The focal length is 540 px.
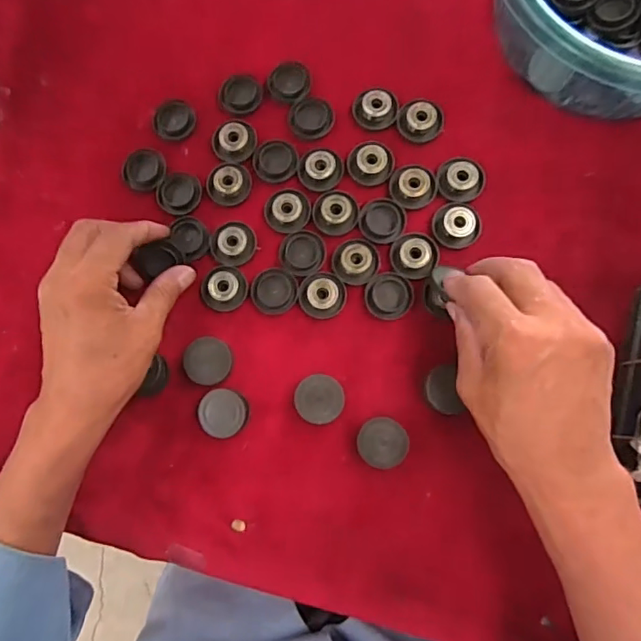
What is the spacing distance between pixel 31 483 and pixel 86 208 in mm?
208

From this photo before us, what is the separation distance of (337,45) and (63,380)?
0.318 meters

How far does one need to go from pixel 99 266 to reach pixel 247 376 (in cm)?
12.4

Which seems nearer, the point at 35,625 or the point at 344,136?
the point at 35,625

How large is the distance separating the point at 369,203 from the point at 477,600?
0.906 ft

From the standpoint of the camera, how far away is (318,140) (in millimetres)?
409

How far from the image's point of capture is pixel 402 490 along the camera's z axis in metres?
0.371

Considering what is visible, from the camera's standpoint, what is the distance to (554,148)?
407mm

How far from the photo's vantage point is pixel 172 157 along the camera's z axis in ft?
1.333

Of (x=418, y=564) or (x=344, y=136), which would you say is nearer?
(x=418, y=564)

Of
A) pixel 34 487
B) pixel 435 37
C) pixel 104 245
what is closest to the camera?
pixel 34 487

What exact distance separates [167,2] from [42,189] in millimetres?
182

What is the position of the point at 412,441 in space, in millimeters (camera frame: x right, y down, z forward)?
(61, 82, 373)

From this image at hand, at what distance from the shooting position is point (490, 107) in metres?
0.414

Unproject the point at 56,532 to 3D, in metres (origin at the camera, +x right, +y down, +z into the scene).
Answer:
(-0.167, 0.134, 0.331)

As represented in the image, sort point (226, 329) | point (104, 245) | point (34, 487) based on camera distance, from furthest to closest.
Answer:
point (226, 329) > point (104, 245) > point (34, 487)

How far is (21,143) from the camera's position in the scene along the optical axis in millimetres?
413

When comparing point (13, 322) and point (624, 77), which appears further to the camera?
point (13, 322)

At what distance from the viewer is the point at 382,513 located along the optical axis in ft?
1.213

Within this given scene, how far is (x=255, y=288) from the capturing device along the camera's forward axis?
386 mm

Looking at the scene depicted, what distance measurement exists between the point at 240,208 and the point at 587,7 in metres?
0.287

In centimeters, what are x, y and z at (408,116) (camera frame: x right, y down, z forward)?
(6.3, -14.7, 39.9)

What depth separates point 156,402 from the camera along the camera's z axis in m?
0.376
